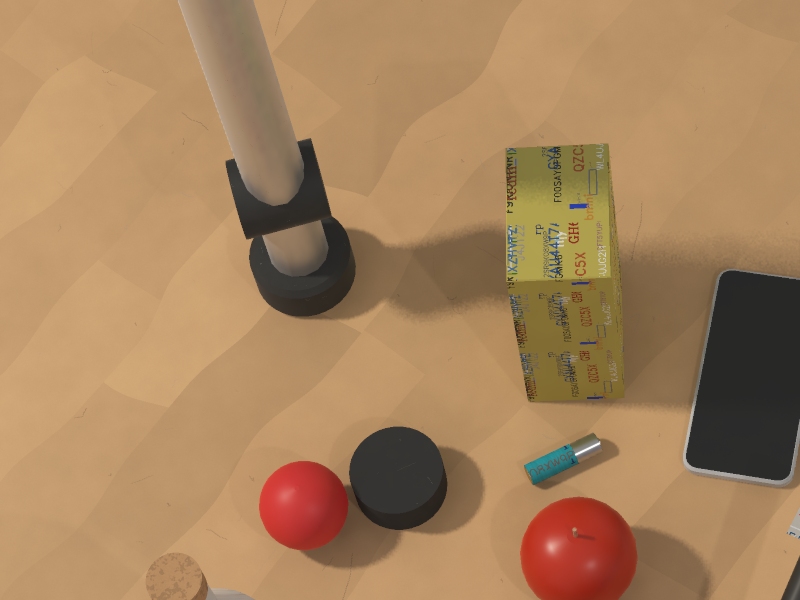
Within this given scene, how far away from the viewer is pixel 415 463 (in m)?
1.717

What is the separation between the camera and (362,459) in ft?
5.653

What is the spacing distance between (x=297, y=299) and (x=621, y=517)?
0.270 meters

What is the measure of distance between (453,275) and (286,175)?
189 millimetres

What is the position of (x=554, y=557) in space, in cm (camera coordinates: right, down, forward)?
(9.4, 15.7, 164.0)

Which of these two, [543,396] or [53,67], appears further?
[53,67]

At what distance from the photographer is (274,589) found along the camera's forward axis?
1.720 m

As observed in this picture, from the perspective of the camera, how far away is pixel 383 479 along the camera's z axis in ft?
5.626

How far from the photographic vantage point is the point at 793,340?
174.6cm

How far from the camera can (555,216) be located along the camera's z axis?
1619mm

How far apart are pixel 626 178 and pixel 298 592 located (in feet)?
1.188

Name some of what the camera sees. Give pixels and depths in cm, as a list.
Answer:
- cap (398, 478): 171.4 cm
- box (565, 271): 160.2 cm

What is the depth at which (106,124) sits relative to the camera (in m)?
1.892

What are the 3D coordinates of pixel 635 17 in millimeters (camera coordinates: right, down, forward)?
(164, -197, 1880)

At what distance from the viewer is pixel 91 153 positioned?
1.883 metres

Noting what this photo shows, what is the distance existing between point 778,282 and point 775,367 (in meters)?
0.062

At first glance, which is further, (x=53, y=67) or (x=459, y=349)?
(x=53, y=67)

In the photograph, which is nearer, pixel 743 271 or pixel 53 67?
pixel 743 271
